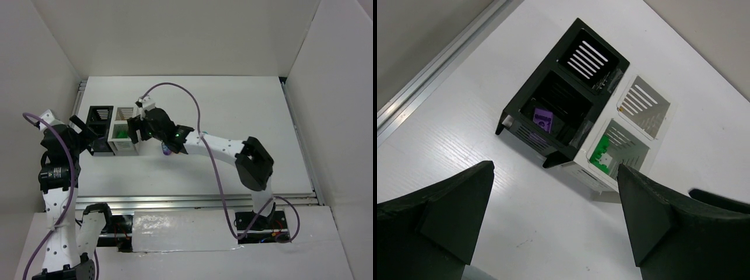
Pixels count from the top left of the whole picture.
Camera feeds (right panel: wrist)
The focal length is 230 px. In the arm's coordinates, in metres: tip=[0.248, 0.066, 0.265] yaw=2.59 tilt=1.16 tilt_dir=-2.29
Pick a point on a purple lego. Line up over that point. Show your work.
Purple lego: pixel (543, 121)
Spot straight below the gripper: (504, 186)
Gap right in the picture ≈ 0.052 m
Gap up in the picture ≈ 0.108 m
Picture right, in the arm's axes = (cos(yaw), sin(yaw)) = (cos(2.59), sin(2.59)) = (-0.852, 0.524)
Picture up, in the arm's axes = (-sin(yaw), cos(yaw)) = (-0.524, -0.852)
Move = gap right × picture right + gap up × picture up = 0.052 × (-0.852, 0.524) + 0.108 × (-0.524, -0.852) = (-0.101, -0.065) m
Target = tip + move = (0.248, 0.066) + (-0.101, -0.065) = (0.147, 0.001) m
Distance to move = √((-0.101)² + (-0.065)²) = 0.120 m
Lined up before the move (within 0.02 m)? 0.120 ≥ 0.02, so no
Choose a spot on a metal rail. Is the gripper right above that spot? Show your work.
Metal rail: pixel (435, 64)
Spot straight below the gripper: (504, 186)
Gap right in the picture ≈ -0.130 m
Gap up in the picture ≈ 0.204 m
Picture right, in the arm's axes = (cos(yaw), sin(yaw)) = (cos(2.59), sin(2.59)) = (-0.852, 0.524)
Picture up, in the arm's axes = (-sin(yaw), cos(yaw)) = (-0.524, -0.852)
Move = gap right × picture right + gap up × picture up = -0.130 × (-0.852, 0.524) + 0.204 × (-0.524, -0.852) = (0.004, -0.242) m
Target = tip + move = (0.248, 0.066) + (0.004, -0.242) = (0.252, -0.176) m
Distance to move = √(0.004² + (-0.242)²) = 0.242 m
Lined up (within 0.02 m)? 0.242 ≥ 0.02, so no
